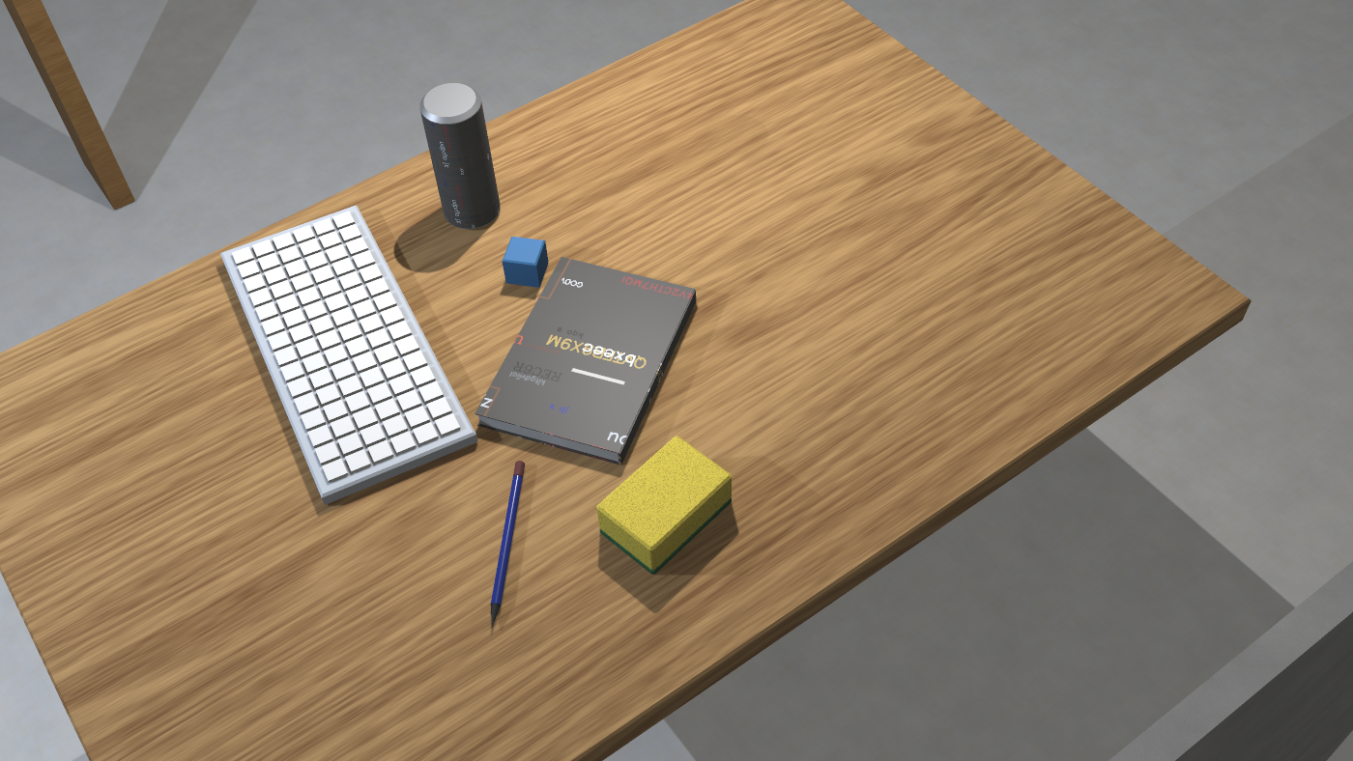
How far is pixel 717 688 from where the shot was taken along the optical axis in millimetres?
1716

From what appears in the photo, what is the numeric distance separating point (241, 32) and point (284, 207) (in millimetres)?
512

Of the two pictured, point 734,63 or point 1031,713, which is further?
point 1031,713

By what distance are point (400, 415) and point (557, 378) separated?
5.14 inches

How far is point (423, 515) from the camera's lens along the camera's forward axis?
1059 millimetres

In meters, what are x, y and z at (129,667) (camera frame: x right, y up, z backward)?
(-0.398, -0.209, -0.984)

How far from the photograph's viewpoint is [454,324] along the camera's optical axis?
1.181 metres

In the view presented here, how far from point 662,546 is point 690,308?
25.6cm

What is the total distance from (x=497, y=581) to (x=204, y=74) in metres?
1.824

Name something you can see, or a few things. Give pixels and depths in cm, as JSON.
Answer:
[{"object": "keyboard", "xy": [346, 353], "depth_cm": 114.6}, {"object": "block", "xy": [525, 262], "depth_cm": 118.3}]

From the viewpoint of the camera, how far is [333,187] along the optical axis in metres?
2.313

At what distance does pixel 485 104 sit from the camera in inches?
95.97

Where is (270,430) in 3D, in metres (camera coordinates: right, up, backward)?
(-0.335, -0.041, -1.115)

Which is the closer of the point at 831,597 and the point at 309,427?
the point at 831,597

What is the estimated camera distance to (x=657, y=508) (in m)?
1.012

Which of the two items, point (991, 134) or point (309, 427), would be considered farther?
point (991, 134)

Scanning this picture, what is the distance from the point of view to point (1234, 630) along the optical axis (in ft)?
5.727

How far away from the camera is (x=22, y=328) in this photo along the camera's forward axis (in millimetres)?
2132
